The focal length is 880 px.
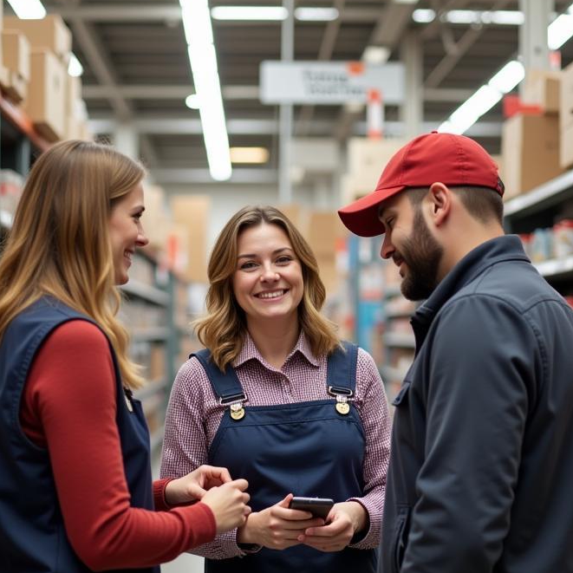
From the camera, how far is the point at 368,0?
1049 centimetres

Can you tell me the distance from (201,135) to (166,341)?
609cm

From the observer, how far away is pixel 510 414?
4.34ft

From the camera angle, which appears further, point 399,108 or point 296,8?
point 399,108

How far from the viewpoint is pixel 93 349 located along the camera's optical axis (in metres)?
1.39

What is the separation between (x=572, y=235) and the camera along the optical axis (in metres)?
4.32

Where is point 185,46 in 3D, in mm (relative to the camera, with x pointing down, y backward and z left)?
(-3405, -12722, 1447)

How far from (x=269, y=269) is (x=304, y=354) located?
0.72 feet

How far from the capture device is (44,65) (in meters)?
4.13

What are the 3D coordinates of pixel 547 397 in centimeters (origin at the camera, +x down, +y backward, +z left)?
(18, -139, -41)

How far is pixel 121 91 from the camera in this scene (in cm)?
1408

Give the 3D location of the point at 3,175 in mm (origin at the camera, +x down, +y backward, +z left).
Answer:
(-502, -3995, 1288)

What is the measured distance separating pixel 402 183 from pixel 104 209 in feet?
1.77

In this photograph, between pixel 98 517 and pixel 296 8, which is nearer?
pixel 98 517

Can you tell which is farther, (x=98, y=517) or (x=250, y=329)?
(x=250, y=329)

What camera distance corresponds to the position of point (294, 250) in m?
2.13

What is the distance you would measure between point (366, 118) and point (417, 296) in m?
14.6

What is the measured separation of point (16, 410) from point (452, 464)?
0.69 metres

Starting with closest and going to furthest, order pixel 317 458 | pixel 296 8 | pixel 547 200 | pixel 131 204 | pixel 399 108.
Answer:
pixel 131 204
pixel 317 458
pixel 547 200
pixel 296 8
pixel 399 108

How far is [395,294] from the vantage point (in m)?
9.01

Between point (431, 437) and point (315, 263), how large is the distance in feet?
2.84

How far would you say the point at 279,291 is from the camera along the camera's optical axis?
2091 millimetres

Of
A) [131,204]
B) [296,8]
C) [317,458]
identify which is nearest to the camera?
[131,204]
